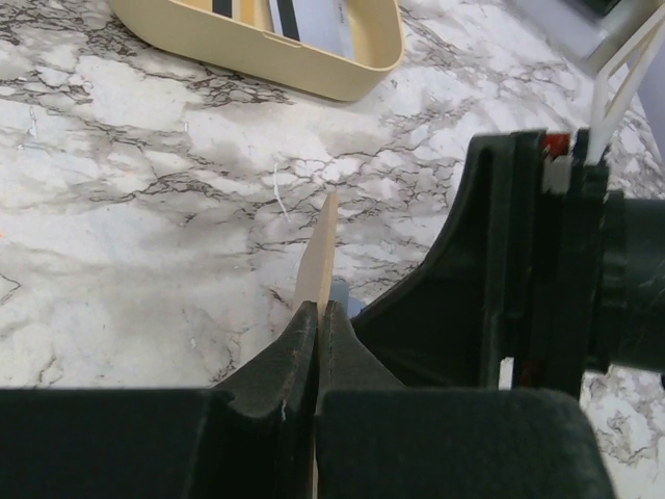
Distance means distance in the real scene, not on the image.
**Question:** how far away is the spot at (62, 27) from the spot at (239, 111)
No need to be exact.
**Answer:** 4 inches

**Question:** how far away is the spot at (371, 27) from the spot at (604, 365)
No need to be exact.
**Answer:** 12 inches

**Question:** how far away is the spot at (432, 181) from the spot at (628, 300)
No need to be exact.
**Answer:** 9 inches

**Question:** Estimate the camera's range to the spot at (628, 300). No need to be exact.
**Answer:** 5 inches

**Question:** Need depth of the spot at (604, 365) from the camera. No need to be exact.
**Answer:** 5 inches

